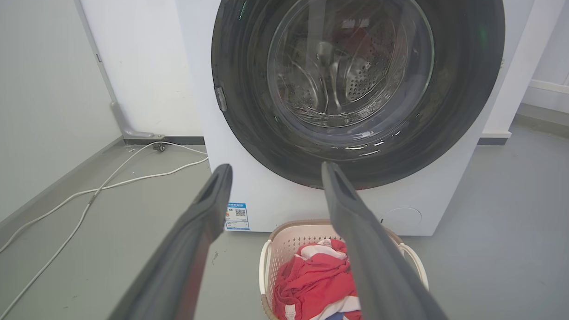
What is the distance between the camera and the point at column 451, row 16, in cm? No need to be exact. Digits only. 34
Say which is nearer to the lens: the point at column 501, row 225 or the point at column 223, row 118. point at column 223, row 118
Compute the depth of the point at column 441, row 147 in camera coordinates. [cm] No need to be exact. Digits only. 44
I wonder if the point at column 492, row 224 is further away from the camera than the point at column 160, row 78. Yes or no? no
Report the depth value at the point at column 434, row 120. [cm] No need to be exact. Digits only. 43
How distant is the point at column 441, row 147 from the point at column 434, row 120, in cm? No need to be exact. Digits only. 6
